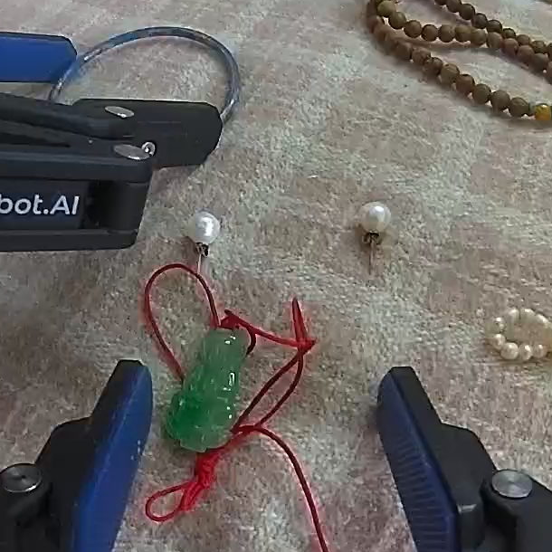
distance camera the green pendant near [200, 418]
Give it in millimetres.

122 millimetres

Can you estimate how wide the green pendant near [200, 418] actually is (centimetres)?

1.4 centimetres

